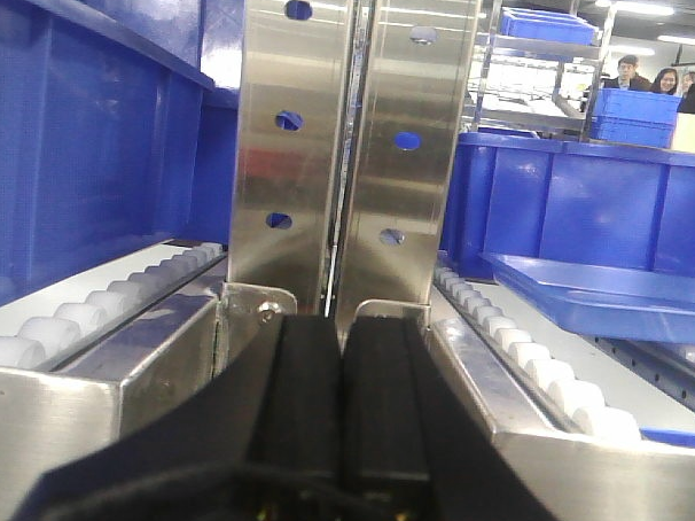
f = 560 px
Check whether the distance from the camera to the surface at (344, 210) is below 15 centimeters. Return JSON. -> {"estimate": false}
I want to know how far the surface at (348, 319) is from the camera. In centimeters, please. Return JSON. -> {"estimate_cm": 29.3}
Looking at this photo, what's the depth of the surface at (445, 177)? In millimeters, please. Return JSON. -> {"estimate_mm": 277}
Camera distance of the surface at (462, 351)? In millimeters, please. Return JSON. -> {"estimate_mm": 246}
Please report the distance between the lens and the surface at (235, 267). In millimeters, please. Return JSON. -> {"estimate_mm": 286}
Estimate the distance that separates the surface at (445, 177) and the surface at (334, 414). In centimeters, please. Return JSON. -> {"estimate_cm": 21.1}
